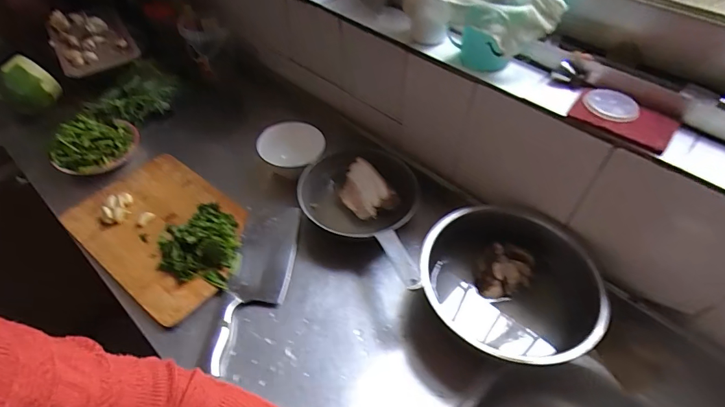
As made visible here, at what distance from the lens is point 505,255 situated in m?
0.661

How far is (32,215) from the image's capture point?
791 mm

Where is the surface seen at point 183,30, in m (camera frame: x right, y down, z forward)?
(-0.413, -0.401, 0.968)

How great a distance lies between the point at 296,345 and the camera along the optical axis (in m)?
0.607

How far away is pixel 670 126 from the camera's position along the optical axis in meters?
0.533

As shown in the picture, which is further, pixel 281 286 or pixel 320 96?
pixel 320 96

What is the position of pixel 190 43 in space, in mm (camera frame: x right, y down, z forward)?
(-406, -380, 992)

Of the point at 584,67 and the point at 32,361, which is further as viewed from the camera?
the point at 584,67

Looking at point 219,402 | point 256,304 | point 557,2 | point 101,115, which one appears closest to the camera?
point 219,402

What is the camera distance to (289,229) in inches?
29.26

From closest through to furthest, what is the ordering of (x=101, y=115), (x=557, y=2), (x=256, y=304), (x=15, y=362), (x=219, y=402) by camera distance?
1. (x=15, y=362)
2. (x=219, y=402)
3. (x=557, y=2)
4. (x=256, y=304)
5. (x=101, y=115)

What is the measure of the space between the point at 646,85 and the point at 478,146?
345 mm

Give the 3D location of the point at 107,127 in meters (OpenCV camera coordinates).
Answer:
(-0.518, -0.155, 0.850)

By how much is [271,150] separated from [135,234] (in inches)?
11.10

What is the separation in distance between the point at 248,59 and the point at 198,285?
644mm

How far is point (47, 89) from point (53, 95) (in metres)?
0.018

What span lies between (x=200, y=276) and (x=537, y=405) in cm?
56.8

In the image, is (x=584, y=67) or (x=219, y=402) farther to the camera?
(x=584, y=67)

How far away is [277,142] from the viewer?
81.5cm

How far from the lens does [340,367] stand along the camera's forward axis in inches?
23.04

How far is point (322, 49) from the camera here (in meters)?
0.872

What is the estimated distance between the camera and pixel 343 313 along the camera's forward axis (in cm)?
63.8

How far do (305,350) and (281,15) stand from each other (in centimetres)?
71.5
